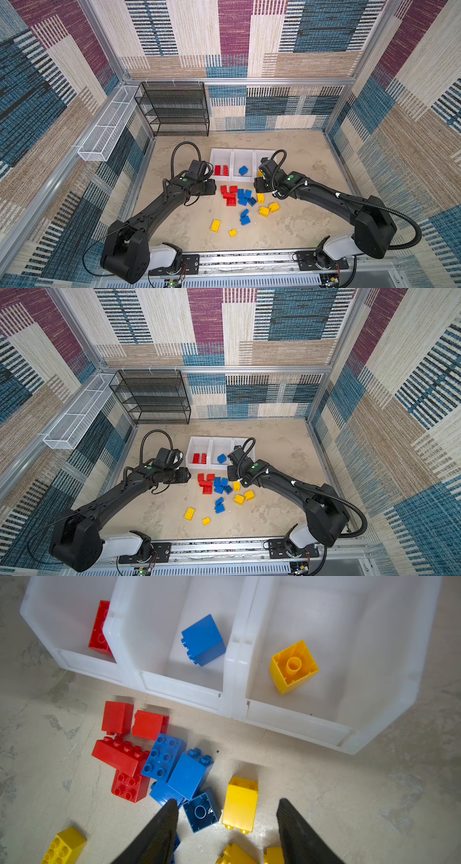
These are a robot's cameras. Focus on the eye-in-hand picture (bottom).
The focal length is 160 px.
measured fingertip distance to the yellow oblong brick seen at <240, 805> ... 7.8cm
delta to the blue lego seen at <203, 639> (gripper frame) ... 2.5cm left / 7.9cm up / 13.6cm forward
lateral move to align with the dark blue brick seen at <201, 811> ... 2.8cm left
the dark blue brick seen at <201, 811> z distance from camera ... 18.5cm
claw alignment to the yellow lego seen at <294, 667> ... 6.8cm right / 5.7cm up
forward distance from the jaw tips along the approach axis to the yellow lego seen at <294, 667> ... 10.2cm
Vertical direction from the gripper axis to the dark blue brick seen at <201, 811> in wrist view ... down
